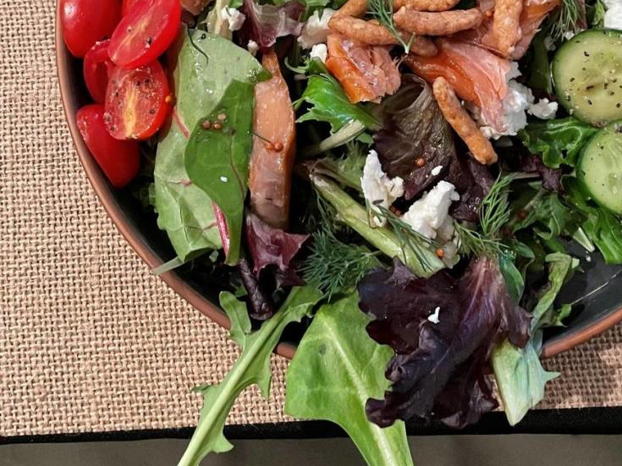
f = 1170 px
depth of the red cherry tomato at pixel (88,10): 41.4cm.
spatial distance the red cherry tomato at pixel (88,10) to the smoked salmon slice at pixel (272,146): 8.4cm.
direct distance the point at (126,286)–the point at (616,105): 19.7cm.
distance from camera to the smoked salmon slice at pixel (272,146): 39.8cm.
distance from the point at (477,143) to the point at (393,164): 3.0cm.
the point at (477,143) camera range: 39.7cm.
